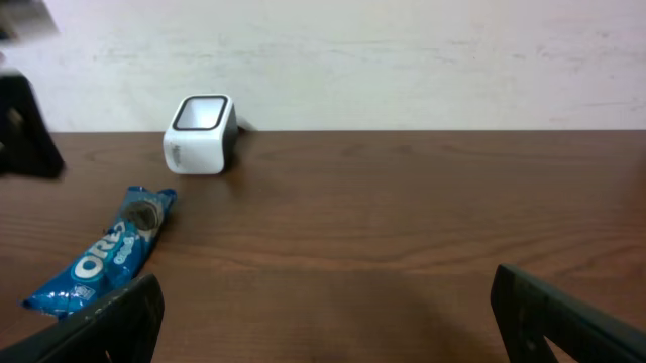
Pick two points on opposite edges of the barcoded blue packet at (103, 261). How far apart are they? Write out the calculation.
Physical size ≈ 17.6 cm
Edge pixels: (54, 315), (171, 189)
Apparent size = √((171 − 54)² + (315 − 189)²) = 172 px
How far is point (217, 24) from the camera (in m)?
0.526
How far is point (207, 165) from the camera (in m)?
0.471
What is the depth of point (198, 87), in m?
0.582
